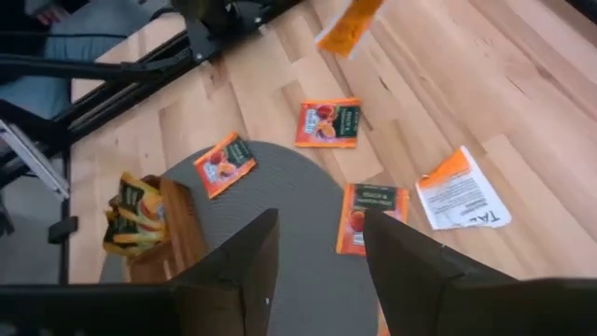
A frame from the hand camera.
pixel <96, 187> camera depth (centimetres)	49
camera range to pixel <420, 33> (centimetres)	37
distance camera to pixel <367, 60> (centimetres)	39
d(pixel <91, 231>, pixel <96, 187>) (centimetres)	7
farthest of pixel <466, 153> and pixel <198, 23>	pixel <198, 23>
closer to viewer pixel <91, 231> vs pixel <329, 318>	pixel <329, 318>
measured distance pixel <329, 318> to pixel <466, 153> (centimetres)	21
